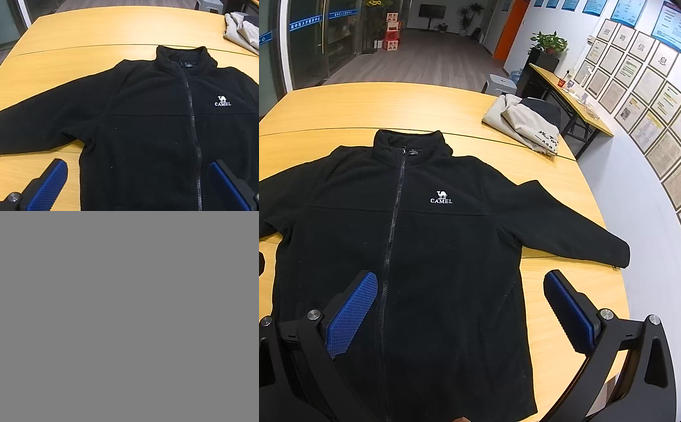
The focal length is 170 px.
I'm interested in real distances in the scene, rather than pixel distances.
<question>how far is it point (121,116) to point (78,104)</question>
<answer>11.4 centimetres</answer>
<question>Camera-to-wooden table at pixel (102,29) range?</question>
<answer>66.1 centimetres</answer>
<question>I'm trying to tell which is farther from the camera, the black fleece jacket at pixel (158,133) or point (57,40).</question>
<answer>point (57,40)</answer>
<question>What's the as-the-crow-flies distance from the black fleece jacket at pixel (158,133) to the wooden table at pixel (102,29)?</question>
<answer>50.7 centimetres</answer>
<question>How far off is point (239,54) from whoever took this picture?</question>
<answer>57.0 centimetres</answer>
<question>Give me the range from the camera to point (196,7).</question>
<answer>185.8 centimetres</answer>
